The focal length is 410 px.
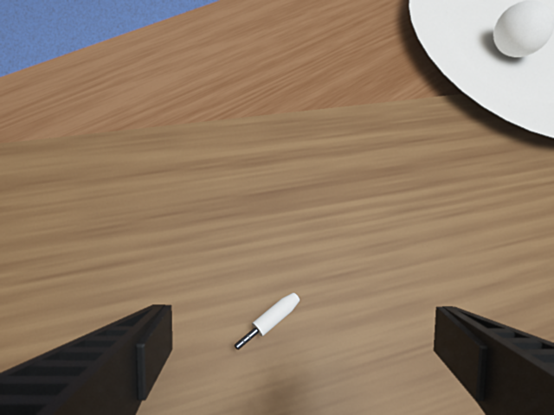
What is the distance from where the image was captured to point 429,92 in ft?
1.054

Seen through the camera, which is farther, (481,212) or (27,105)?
(481,212)

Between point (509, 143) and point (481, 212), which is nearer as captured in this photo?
point (481, 212)

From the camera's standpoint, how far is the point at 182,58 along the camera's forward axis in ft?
0.956

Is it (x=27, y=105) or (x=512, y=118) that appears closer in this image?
(x=27, y=105)

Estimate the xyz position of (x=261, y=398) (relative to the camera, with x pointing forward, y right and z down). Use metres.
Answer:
(0.199, -0.007, 0.093)

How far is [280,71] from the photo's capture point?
11.92 inches

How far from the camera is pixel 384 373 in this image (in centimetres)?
21.5

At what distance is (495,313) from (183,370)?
7.14 inches

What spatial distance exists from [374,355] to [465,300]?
0.069 metres

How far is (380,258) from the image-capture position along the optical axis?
0.245 meters

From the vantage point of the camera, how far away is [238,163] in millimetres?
257

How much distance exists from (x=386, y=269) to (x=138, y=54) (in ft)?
0.726

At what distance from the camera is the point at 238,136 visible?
0.876 feet

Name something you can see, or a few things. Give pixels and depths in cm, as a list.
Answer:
- ball [524,28]: 31.8 cm
- plug [270,318]: 20.8 cm
- plate [484,63]: 34.1 cm

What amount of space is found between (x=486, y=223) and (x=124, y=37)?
282mm

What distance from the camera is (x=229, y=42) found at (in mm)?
307

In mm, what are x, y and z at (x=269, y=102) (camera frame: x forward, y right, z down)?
(287, -5, -74)
